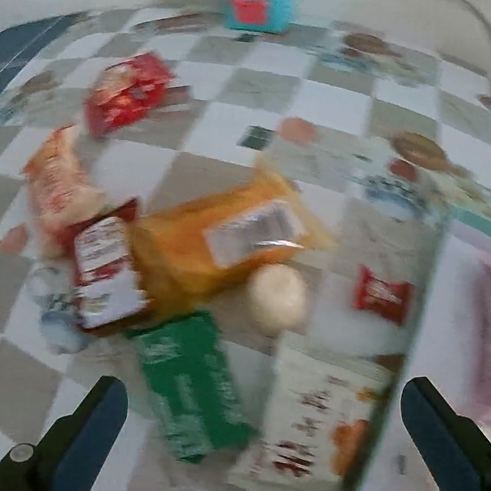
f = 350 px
Which of these is longer in real life, the pale round snack seen at (278, 297) or the red packet seen at (128, 93)? red packet
The spot occupied by the pale round snack seen at (278, 297) is where the green box seen at (190, 384) needs to end up; what move in the camera's left/right, up/down and forward/back directions gets it there? Give it in cm. right by 4.4, then up by 4.4, then forward by 0.7
Assuming the red packet seen at (128, 93) stays put, should the green box seen at (190, 384) be carried down or up in the picture to reach it? up
Taking the pale round snack seen at (278, 297) as the reference, is the red packet seen at (128, 93) closer or farther from the camera's point of view? farther
